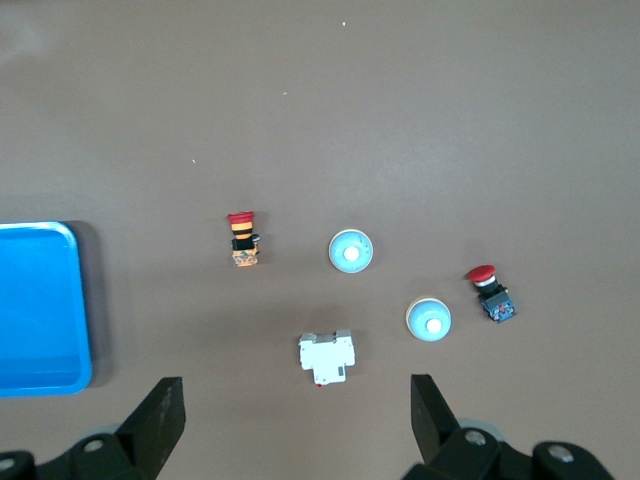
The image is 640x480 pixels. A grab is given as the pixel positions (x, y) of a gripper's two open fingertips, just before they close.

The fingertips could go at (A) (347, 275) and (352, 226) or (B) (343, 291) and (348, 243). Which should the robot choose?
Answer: A

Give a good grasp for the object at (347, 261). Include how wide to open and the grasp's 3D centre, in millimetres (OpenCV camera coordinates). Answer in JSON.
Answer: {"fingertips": [[324, 258], [377, 243]], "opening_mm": 81, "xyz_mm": [42, 13, 564]}

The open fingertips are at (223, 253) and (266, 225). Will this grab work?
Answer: Yes

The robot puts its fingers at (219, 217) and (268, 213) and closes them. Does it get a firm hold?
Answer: Yes

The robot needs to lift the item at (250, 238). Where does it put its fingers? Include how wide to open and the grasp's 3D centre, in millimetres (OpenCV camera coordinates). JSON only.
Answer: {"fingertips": [[227, 239], [267, 237]], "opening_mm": 59, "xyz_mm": [-110, -4, 572]}

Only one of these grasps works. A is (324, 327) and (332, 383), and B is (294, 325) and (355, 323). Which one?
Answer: A

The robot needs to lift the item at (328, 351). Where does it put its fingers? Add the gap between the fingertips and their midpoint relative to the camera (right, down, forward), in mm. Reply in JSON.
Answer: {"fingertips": [[298, 357], [358, 351]], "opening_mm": 90, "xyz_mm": [10, 170, 582]}

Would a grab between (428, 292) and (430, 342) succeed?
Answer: Yes

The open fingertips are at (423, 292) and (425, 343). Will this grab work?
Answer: Yes

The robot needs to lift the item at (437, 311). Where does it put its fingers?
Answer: [[405, 334], [449, 300]]

